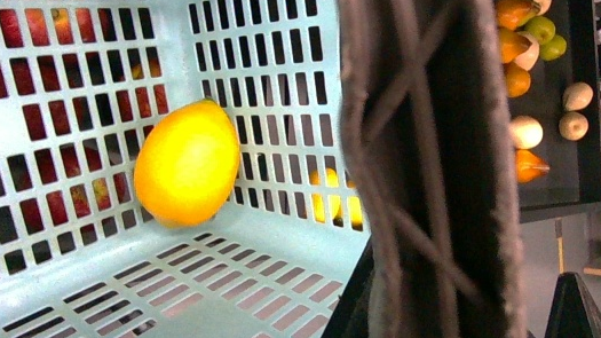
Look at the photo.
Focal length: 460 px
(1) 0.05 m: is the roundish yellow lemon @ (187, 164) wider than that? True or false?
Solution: true
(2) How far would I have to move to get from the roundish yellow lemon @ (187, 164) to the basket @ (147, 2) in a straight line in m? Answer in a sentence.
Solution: Between the roundish yellow lemon @ (187, 164) and the basket @ (147, 2), the distance is 0.116 m.
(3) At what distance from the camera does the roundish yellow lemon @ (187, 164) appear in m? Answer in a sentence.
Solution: The depth of the roundish yellow lemon @ (187, 164) is 0.282 m.
